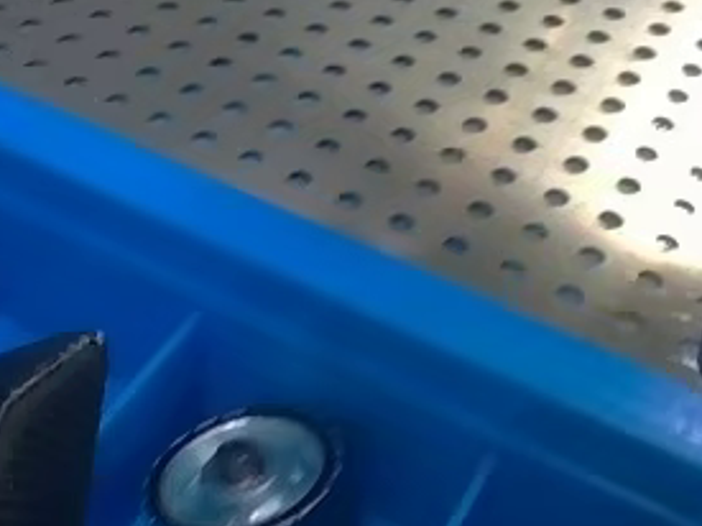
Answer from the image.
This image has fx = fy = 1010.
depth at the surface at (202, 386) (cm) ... 18.4
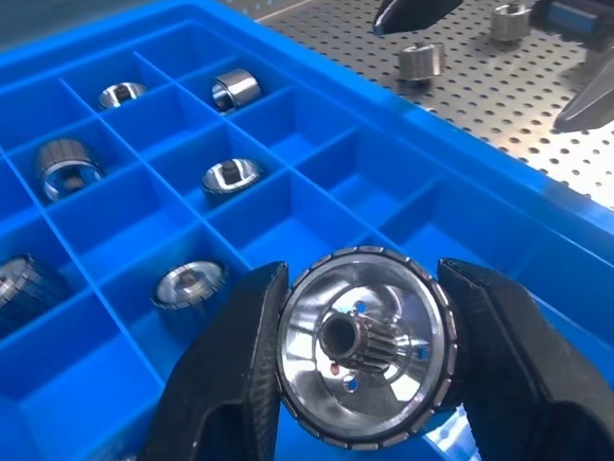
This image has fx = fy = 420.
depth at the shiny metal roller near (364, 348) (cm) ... 8.2
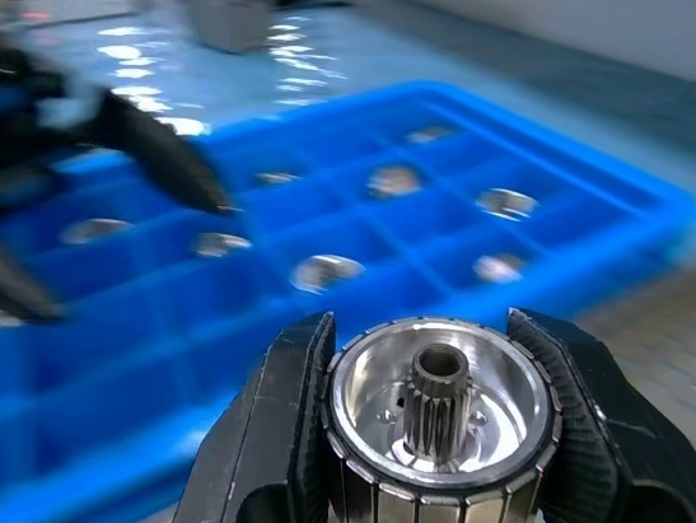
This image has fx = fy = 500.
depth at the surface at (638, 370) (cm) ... 20.0
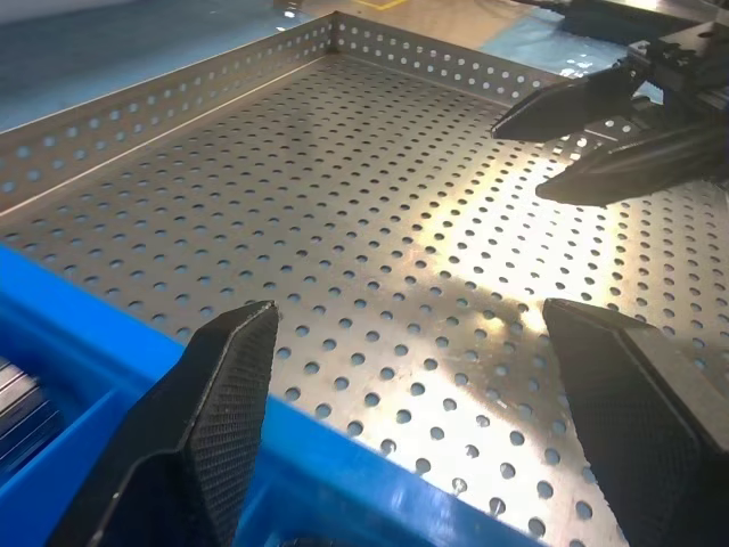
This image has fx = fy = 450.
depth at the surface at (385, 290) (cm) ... 23.6
